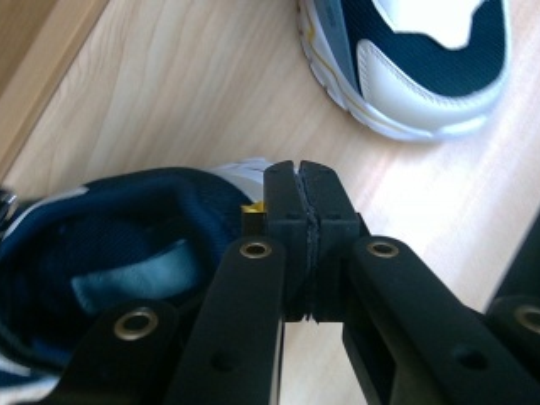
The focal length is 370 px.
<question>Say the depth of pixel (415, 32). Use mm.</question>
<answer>roughly 162mm</answer>
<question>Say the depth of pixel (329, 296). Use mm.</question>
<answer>roughly 90mm</answer>
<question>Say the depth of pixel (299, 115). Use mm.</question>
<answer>roughly 212mm</answer>
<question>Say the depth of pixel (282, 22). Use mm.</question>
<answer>roughly 216mm</answer>
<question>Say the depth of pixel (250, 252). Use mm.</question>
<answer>roughly 83mm</answer>
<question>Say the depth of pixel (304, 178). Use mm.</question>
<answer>roughly 122mm</answer>
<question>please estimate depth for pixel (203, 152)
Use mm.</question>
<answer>roughly 214mm</answer>
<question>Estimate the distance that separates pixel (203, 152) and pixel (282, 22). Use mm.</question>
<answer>roughly 90mm</answer>
